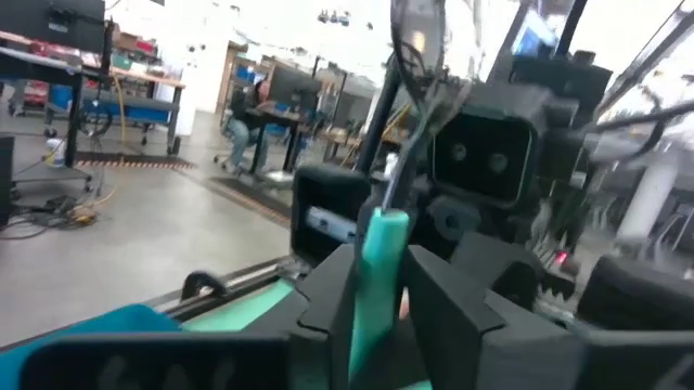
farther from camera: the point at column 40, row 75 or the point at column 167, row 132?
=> I'd go with the point at column 167, row 132.
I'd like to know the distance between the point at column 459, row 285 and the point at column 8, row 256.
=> About 9 ft apart.
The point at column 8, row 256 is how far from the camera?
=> It's 6 ft away.
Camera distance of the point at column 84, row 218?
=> Close to 8 ft.
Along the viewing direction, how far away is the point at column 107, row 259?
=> The depth is 7 ft.
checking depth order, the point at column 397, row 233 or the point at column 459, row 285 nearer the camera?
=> The point at column 459, row 285.
